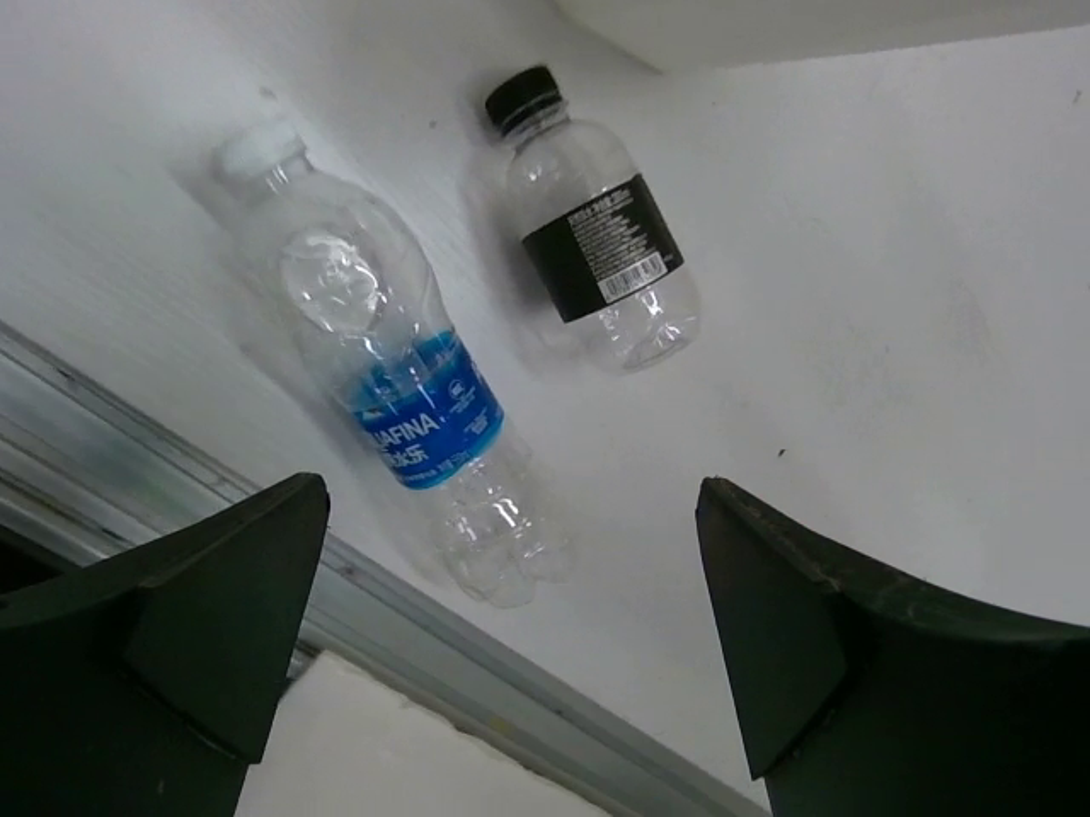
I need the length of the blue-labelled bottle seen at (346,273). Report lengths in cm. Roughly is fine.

around 23 cm

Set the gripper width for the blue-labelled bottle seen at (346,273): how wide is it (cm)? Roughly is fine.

around 6 cm

